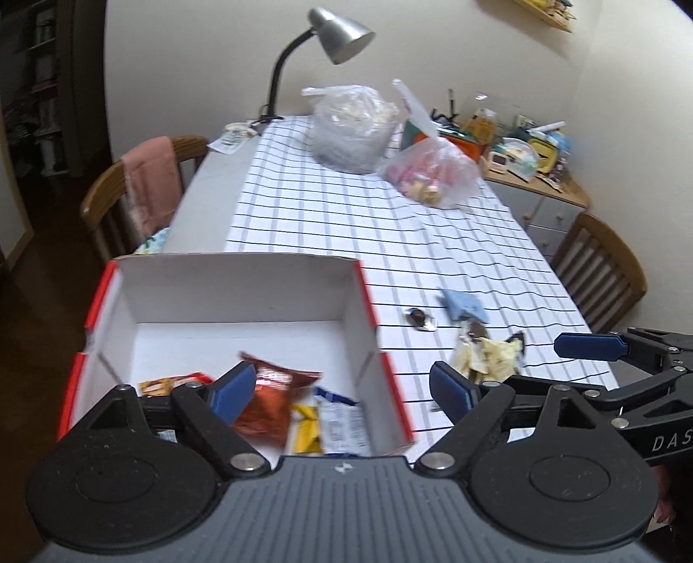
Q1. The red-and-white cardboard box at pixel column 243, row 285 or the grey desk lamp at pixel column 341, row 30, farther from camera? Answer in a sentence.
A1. The more distant is the grey desk lamp.

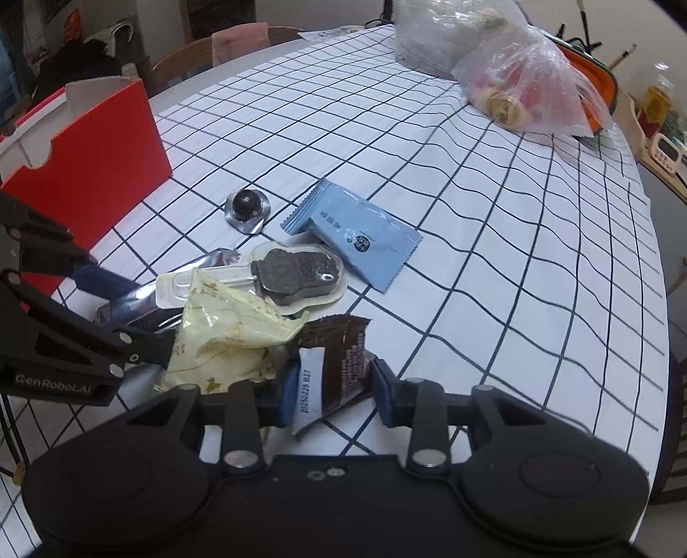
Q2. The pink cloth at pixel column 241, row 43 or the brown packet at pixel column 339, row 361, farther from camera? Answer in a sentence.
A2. The more distant is the pink cloth.

